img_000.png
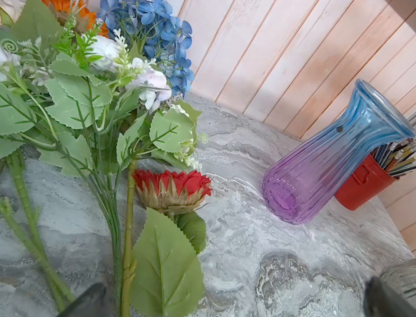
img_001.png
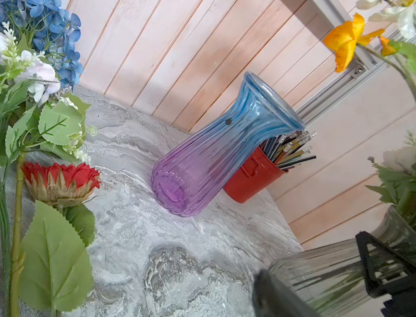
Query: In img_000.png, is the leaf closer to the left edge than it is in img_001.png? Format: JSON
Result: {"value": "no"}
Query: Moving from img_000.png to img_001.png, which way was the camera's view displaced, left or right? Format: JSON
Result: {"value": "right"}
